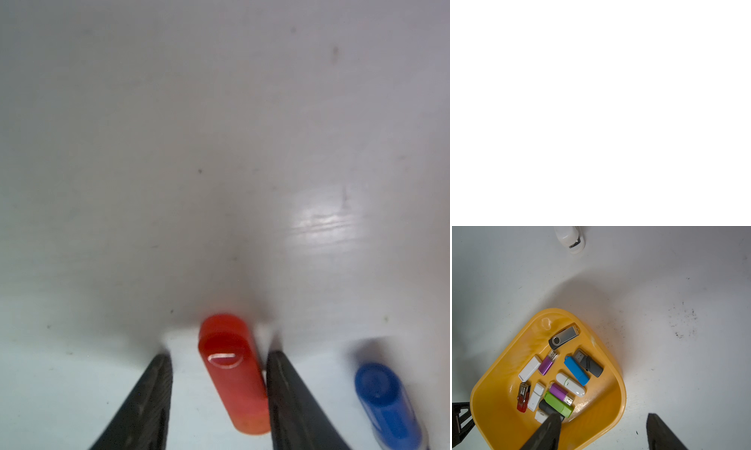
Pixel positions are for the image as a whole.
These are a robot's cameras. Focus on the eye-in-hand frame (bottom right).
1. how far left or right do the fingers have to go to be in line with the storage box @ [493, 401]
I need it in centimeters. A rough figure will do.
Something like 20 cm to the left.
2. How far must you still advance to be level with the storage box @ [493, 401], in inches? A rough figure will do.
5 in from the fingertips.
